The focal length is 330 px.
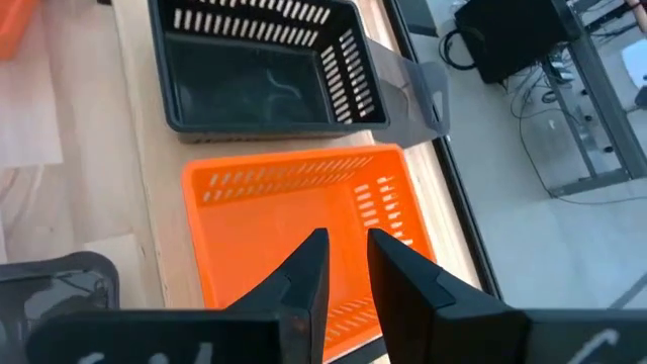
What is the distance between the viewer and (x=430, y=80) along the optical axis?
1.783 feet

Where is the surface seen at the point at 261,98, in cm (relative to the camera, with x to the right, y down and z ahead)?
(-4.9, -6.9, 27.0)

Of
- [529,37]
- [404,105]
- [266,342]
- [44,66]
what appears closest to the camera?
[266,342]

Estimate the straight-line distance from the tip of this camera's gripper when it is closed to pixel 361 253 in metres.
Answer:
0.168

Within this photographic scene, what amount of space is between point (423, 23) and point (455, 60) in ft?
1.093

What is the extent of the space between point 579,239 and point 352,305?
9.376 ft

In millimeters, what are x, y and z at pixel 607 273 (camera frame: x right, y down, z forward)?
(2129, 674, 2445)

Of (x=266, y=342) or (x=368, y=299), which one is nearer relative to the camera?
(x=266, y=342)

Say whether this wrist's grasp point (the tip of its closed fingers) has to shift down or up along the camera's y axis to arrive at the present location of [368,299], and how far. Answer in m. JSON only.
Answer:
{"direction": "down", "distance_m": 0.072}

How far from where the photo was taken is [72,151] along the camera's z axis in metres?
0.318

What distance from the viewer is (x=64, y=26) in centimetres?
34.7

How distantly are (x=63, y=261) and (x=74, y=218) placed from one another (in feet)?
0.134

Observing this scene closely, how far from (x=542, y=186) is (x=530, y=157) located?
0.229 m

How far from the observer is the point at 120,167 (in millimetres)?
335

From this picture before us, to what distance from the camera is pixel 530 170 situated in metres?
2.328

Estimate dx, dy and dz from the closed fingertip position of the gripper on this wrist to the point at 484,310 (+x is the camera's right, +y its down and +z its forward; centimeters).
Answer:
(1.8, 0.4, -5.1)

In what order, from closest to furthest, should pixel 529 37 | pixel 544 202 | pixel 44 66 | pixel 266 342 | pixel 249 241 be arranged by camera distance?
pixel 266 342, pixel 249 241, pixel 44 66, pixel 529 37, pixel 544 202

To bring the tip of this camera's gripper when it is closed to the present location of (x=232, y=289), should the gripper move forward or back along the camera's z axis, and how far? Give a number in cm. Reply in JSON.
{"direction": "forward", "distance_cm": 10.9}

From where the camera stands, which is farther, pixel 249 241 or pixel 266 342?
pixel 249 241

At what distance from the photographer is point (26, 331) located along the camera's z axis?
26.7cm

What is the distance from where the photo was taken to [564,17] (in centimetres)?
192.1

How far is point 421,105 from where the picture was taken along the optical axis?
53.8 cm

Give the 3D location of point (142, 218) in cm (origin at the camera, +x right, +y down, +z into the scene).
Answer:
(-18.0, 3.6, 33.1)

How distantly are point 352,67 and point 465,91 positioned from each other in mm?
2220

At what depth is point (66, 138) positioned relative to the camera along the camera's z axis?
319mm

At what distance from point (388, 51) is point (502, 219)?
186.3cm

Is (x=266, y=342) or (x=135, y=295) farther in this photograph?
(x=135, y=295)
